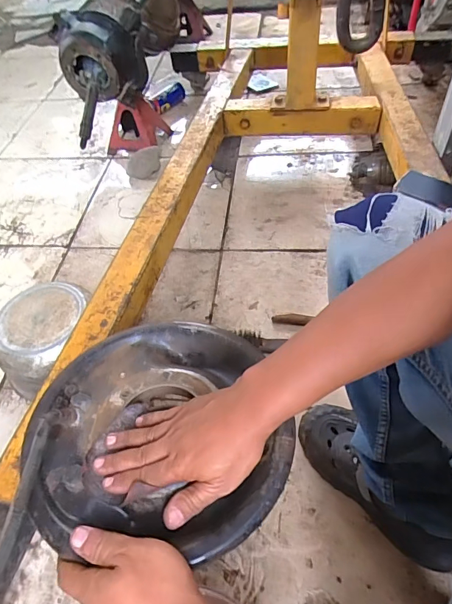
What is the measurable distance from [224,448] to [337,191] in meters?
0.916

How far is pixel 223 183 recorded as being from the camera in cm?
117.5

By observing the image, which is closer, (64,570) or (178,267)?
(64,570)

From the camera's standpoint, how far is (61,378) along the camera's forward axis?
46.0cm

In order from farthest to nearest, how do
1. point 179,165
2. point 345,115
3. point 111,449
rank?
point 345,115
point 179,165
point 111,449

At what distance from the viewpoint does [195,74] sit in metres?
1.381

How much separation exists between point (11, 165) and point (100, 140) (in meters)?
0.287

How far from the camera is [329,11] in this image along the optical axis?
1660 mm

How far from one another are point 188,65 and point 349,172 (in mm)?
663

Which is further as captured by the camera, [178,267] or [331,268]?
[178,267]

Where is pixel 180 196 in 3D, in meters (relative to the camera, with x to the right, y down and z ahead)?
(-0.098, -0.225, 0.872)

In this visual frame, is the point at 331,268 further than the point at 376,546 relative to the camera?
No

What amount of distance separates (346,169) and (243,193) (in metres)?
0.303

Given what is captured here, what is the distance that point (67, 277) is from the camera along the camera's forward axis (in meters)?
0.987

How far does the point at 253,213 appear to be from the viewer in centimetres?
107.4

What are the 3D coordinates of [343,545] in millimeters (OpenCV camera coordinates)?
(174, 360, 606)

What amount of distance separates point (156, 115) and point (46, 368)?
88.4cm

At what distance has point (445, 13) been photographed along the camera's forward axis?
127.2 centimetres

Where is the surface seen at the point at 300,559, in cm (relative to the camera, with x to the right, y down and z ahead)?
(10.9, 37.7, 60.2)

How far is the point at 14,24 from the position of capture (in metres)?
1.933

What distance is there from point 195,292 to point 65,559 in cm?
64.0

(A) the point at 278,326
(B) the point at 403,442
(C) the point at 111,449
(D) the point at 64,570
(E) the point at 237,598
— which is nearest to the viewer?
(D) the point at 64,570

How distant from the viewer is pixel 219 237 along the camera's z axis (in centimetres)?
103.9
